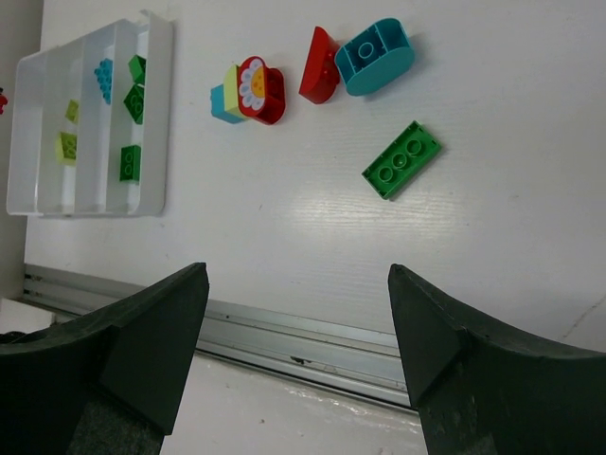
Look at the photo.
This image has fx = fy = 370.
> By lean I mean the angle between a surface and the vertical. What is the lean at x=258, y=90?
89 deg
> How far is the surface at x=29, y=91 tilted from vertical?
13 deg
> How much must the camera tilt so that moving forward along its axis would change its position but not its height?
58 deg
